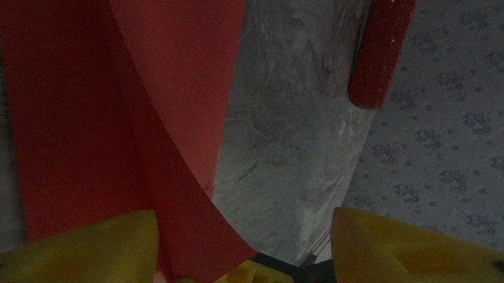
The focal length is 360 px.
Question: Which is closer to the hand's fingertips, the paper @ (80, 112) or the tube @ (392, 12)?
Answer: The paper.

